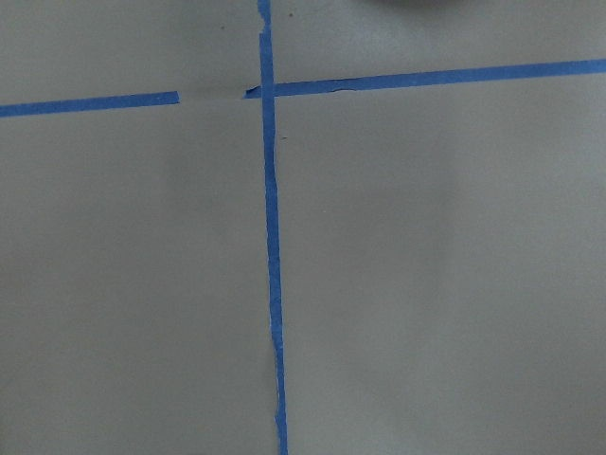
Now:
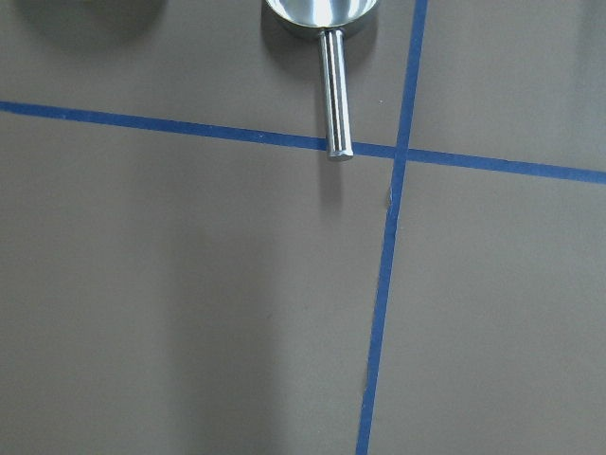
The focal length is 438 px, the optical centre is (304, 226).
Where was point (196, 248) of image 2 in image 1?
[591, 203]
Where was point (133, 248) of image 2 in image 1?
[516, 216]
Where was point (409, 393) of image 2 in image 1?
out of view
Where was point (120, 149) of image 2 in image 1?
[483, 107]
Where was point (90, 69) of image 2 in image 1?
[433, 25]
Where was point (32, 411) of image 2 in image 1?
[423, 421]
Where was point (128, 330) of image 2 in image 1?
[524, 310]
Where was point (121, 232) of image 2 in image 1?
[499, 201]
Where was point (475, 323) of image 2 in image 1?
out of view
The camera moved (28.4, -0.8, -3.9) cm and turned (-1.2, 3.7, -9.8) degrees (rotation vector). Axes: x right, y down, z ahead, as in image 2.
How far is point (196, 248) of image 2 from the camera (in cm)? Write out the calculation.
Match in image 1: (591, 203)
Lens distortion: small
Corrected for the turn = (591, 203) rotated by (1.2, -3.7, 9.8) degrees = (553, 240)
Disparity in x = 553 - 196 = 357 px
Pixels from centre = 553 - 304 = 249 px
Depth = (focal length * move right - pixels from centre * move ahead) / disparity = (438 * 28.4 - 249 * (-3.9)) / 357 = (12439.2 - (-971.1)) / 357 = 13410.3 / 357 = 37.6 cm
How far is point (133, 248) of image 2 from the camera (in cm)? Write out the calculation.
Match in image 1: (516, 216)
Lens distortion: small
Corrected for the turn = (516, 216) rotated by (1.2, -3.7, 9.8) degrees = (482, 240)
Disparity in x = 482 - 133 = 349 px
Pixels from centre = 482 - 304 = 178 px
Depth = (focal length * move right - pixels from centre * move ahead) / disparity = (438 * 28.4 - 178 * (-3.9)) / 349 = (12439.2 - (-694.2)) / 349 = 13133.4 / 349 = 37.6 cm
